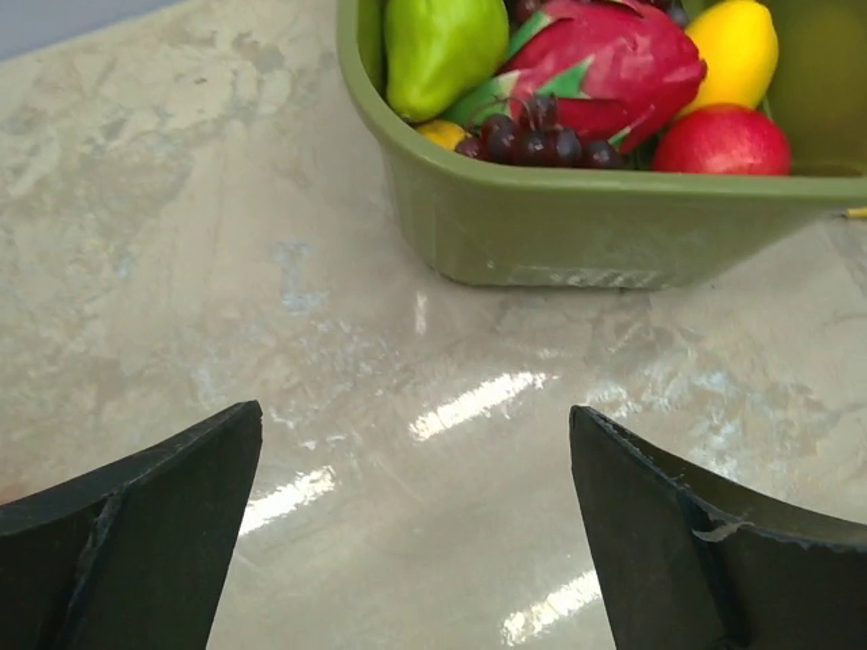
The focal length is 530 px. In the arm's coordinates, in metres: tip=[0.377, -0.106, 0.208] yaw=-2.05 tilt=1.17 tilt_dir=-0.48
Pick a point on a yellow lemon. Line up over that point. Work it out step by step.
Yellow lemon: at (733, 34)
Where the gripper would land: (420, 467)
Error right in the picture: about 0.188 m
Error up in the picture: about 0.245 m
Picture right, in the arm's axes = (cos(yaw), sin(yaw)) = (cos(-2.05), sin(-2.05)) = (-0.461, -0.887)
Picture up, in the arm's axes = (-sin(yaw), cos(yaw)) = (0.887, -0.461)
Move = error right * picture right + error up * picture up = 0.188 * (-0.461, -0.887) + 0.245 * (0.887, -0.461) = (0.131, -0.280) m
New position = tip + move = (0.377, -0.106) + (0.131, -0.280) = (0.508, -0.386) m
Length of the move = sqrt(0.131^2 + (-0.280)^2) = 0.309 m
Lined up before moving (within 0.02 m)? 0.309 >= 0.02, so no
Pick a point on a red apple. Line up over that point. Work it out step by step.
Red apple: at (724, 138)
Where the gripper would land: (420, 467)
Error right in the picture: about 0.168 m
Error up in the picture: about 0.169 m
Picture right, in the arm's axes = (cos(yaw), sin(yaw)) = (cos(-2.05), sin(-2.05)) = (-0.461, -0.887)
Picture up, in the arm's axes = (-sin(yaw), cos(yaw)) = (0.887, -0.461)
Move = error right * picture right + error up * picture up = 0.168 * (-0.461, -0.887) + 0.169 * (0.887, -0.461) = (0.072, -0.227) m
New position = tip + move = (0.377, -0.106) + (0.072, -0.227) = (0.449, -0.333) m
Length of the move = sqrt(0.072^2 + (-0.227)^2) = 0.238 m
Lined up before moving (within 0.02 m)? 0.238 >= 0.02, so no
